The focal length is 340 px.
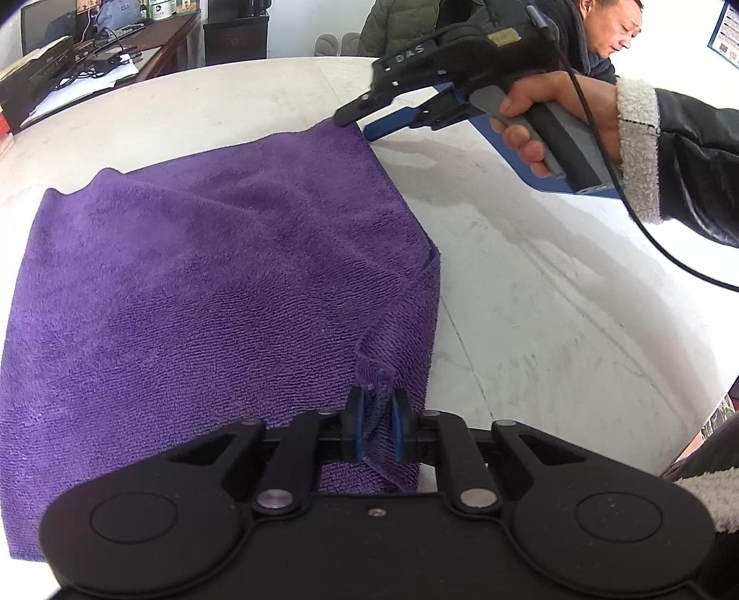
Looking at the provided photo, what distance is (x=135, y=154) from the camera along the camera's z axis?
0.842 ft

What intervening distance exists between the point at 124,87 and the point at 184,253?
45.5cm

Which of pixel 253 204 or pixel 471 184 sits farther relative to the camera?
pixel 471 184

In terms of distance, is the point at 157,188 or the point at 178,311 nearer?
the point at 178,311

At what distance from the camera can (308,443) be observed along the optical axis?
0.085 meters

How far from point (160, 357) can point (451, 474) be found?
165 mm

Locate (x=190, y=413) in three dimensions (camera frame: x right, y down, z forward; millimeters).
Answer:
(-94, 51, 152)

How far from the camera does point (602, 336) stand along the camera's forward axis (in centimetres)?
22.7

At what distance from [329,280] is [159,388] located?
117 mm

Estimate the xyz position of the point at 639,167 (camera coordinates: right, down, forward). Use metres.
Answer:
(0.177, -0.098, 0.170)

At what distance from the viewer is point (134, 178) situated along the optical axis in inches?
9.12

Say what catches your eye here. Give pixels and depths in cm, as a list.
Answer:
- white marble table (531,277): 24.4 cm
- purple towel (207,286): 19.1 cm

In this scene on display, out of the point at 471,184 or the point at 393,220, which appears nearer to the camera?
the point at 393,220

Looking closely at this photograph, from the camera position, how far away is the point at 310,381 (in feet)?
0.571

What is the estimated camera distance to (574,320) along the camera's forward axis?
22.9 cm

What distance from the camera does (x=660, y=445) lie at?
183mm

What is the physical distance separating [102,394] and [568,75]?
358mm

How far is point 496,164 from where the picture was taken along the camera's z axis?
325 mm
